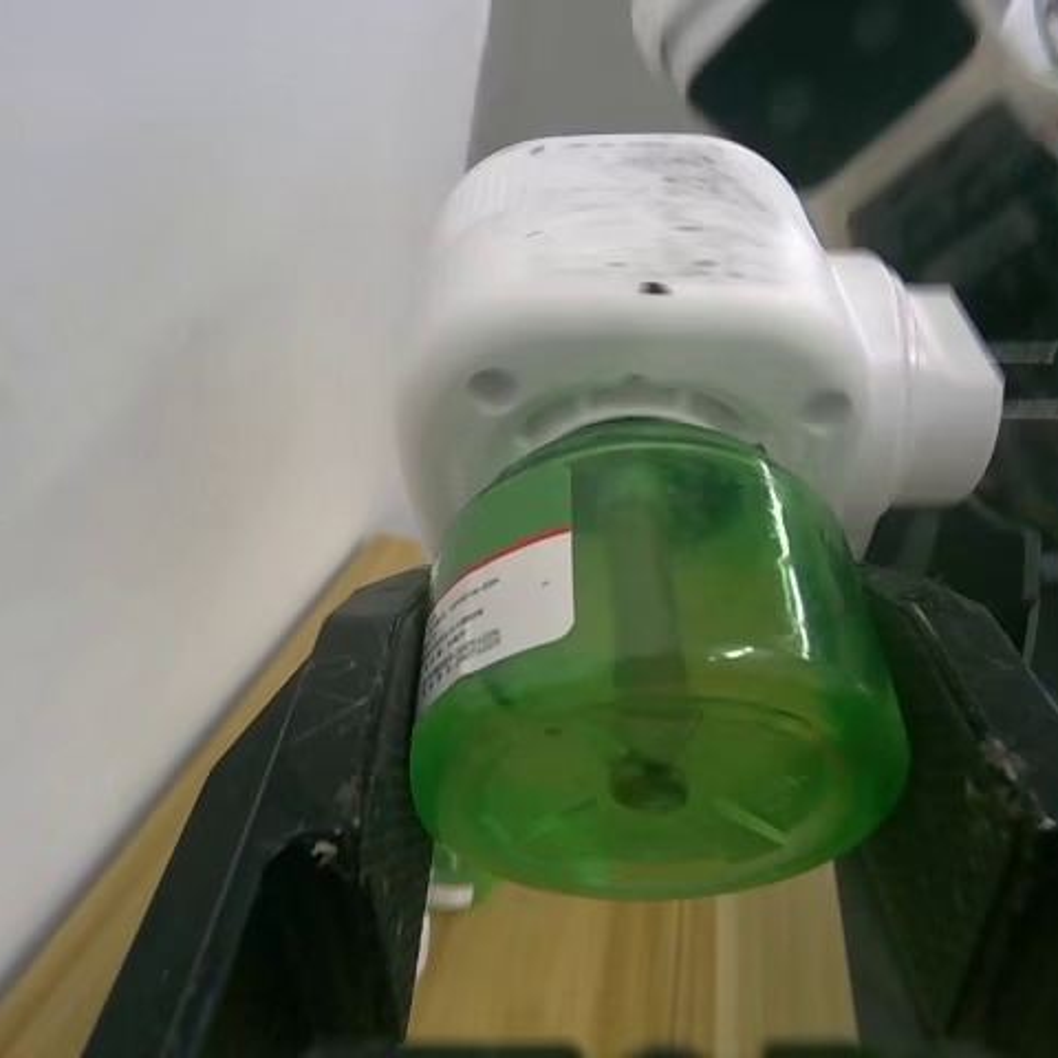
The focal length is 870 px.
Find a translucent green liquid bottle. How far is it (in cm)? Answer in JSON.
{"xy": [662, 673], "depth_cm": 6.3}
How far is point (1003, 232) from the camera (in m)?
0.137
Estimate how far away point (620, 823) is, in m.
0.075
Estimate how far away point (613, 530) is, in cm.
7.0
